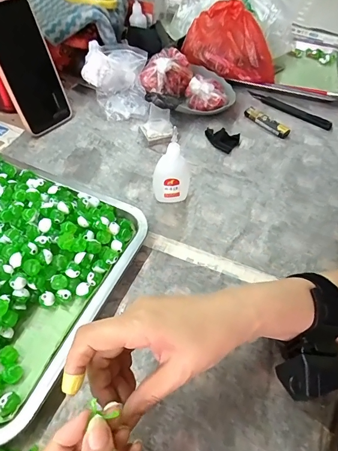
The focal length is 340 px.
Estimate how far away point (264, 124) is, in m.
0.541
